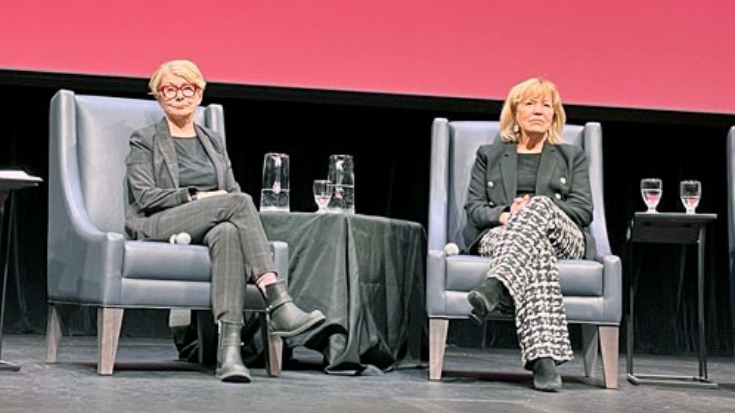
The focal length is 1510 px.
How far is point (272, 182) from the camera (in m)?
4.67
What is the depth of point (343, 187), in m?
4.70
